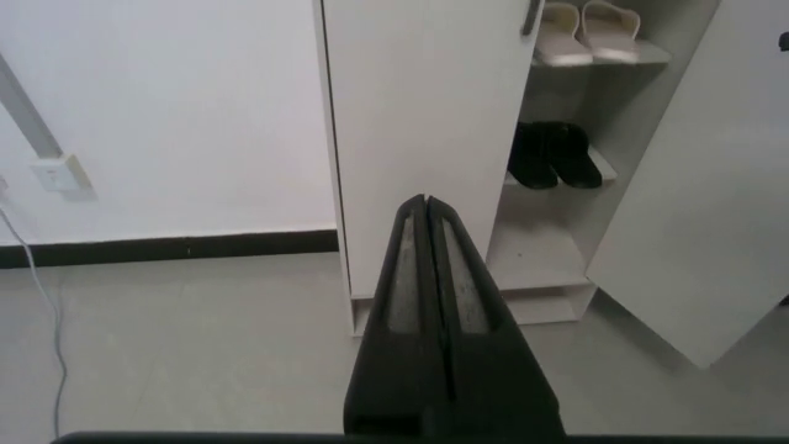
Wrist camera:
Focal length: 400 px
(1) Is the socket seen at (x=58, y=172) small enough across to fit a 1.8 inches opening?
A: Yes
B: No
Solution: B
